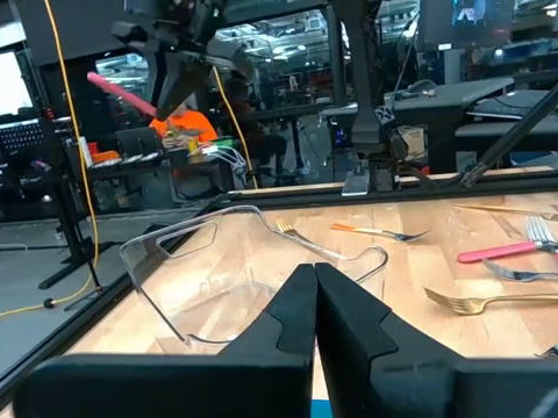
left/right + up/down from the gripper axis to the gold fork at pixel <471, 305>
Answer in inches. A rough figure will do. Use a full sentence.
To center the gold fork at pixel <471, 305> on the tool axis, the gripper moves 7 inches to the right and 7 inches down.
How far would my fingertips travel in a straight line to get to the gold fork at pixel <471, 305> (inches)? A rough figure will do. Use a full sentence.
The distance from the fingertips to the gold fork at pixel <471, 305> is 14 inches.
